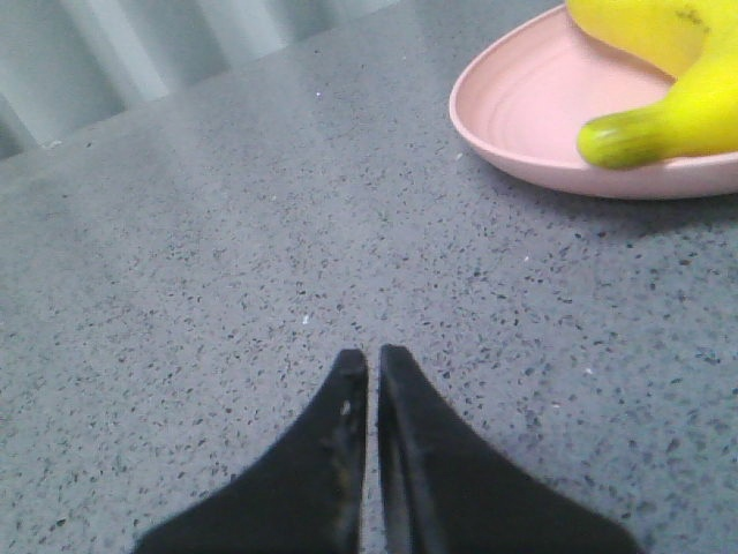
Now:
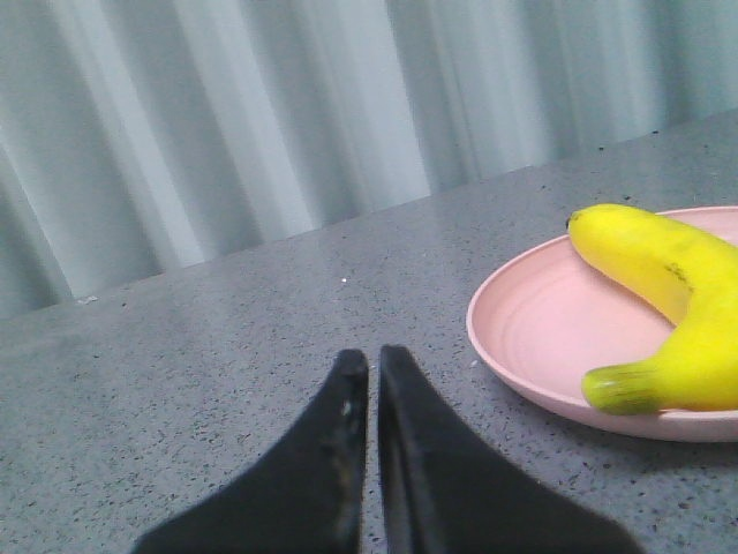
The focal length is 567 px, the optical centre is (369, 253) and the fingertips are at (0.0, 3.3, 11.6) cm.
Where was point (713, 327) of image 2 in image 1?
[734, 60]
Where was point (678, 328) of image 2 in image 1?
[690, 70]
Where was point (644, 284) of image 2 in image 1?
[649, 42]
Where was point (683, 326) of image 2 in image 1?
[696, 66]
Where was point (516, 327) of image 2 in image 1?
[504, 111]
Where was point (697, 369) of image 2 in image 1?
[712, 108]
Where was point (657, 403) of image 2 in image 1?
[664, 150]
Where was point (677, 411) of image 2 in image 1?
[686, 158]
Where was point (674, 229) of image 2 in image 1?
out of view
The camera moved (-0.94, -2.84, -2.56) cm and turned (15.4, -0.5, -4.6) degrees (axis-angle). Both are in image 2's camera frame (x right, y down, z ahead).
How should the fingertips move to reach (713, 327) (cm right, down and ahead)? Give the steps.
In image 1: (734, 60)
Lens distortion: small
Without the rotation = (734, 60) rotated by (-15.4, 0.5, 4.6) degrees = (732, 247)
Parallax in y = 247 - 327 = -80 px
Pixels from centre = 247 - 253 = -6 px
Depth = (focal length * move down - pixels from centre * move ahead) / parallax = (567 * (-2.84) - (-6) * (-2.56)) / (-80) = (-1610.28 - 15.36) / (-80) = -1625.64 / (-80) = 20.3 cm
Right of the camera: about 12.1 cm
Down from the camera: about 2.6 cm
From the fingertips = (right, down, depth) - fingertips = (12.1, 2.6, 20.3) - (0.0, 3.3, 11.6) = (12.1, -0.7, 8.7) cm
Is that point where the fingertips would close? no
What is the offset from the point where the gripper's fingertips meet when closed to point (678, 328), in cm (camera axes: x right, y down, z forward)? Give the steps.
In image 1: (690, 70)
Lens distortion: small
Without the rotation = (690, 70) rotated by (-15.4, 0.5, 4.6) degrees = (690, 253)
Parallax in y = 253 - 328 = -75 px
Pixels from centre = 253 - 253 = 0 px
Depth = (focal length * move down - pixels from centre * move ahead) / parallax = (567 * (-2.84) - 0 * (-2.56)) / (-75) = (-1610.28 - 0) / (-75) = -1610.28 / (-75) = 21.5 cm
Right of the camera = (x - centre x) * depth / focal length = (678 - 369) * 21.5 / 567 = 11.7 cm
Down from the camera = (y - centre y) * depth / focal length = (328 - 253) * 21.5 / 567 = 2.8 cm
From the fingertips = (right, down, depth) - fingertips = (11.7, 2.8, 21.5) - (0.0, 3.3, 11.6) = (11.7, -0.5, 9.9) cm
Is that point where the fingertips would close? no
